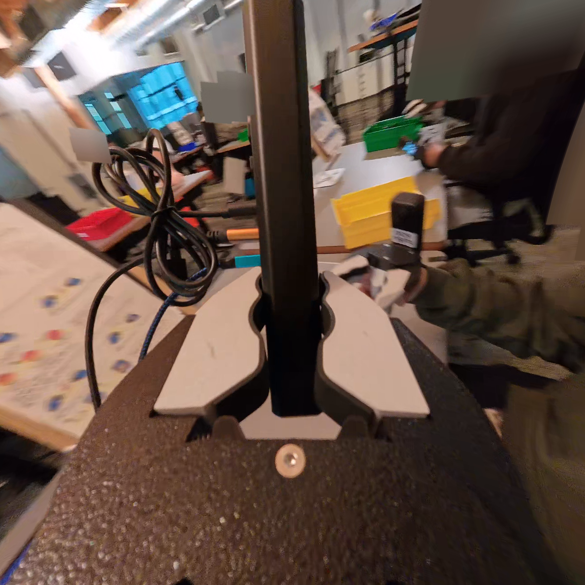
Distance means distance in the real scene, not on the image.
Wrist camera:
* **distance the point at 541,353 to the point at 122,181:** 23.1 in
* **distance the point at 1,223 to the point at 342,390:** 27.8 in
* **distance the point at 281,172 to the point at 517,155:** 40.8 in
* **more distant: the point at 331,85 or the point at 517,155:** the point at 331,85
